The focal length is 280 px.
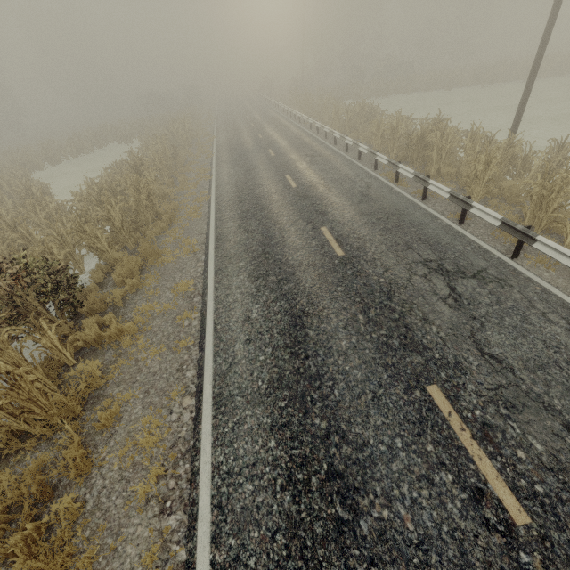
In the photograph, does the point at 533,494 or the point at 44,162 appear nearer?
the point at 533,494

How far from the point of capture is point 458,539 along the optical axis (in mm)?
3123

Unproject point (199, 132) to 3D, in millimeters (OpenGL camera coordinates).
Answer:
(-8100, 14546, -27141)

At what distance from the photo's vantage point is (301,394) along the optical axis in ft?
15.5

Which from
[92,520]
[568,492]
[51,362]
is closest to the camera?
[568,492]

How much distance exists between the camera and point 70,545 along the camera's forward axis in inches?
147

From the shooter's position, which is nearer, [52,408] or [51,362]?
[52,408]

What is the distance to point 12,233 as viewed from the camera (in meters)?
10.2

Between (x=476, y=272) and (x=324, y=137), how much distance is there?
16943 millimetres

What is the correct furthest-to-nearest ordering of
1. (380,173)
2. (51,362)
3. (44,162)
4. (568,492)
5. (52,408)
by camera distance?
(44,162) > (380,173) > (51,362) > (52,408) > (568,492)

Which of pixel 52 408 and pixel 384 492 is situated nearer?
pixel 384 492

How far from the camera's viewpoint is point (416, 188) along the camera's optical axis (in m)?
11.3

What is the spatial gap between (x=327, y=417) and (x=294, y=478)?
0.95m

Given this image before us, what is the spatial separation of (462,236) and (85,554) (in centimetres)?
977

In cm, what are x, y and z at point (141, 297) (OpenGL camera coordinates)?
(-401, -34, -795)

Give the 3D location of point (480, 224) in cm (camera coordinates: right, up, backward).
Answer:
(588, 181, -857)

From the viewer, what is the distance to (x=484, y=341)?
5.05m

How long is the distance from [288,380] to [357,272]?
337 cm
